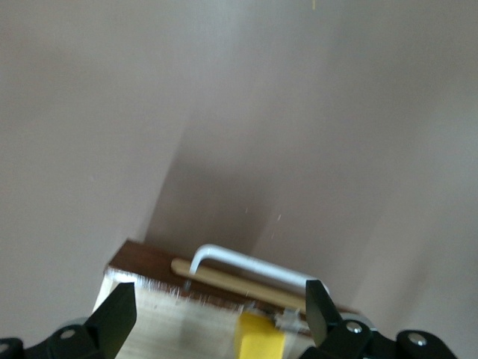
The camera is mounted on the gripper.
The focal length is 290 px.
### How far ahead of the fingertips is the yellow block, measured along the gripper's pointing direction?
13.8 centimetres

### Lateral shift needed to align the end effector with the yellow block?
3.1 centimetres to the right

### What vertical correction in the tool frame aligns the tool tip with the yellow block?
13.2 centimetres down

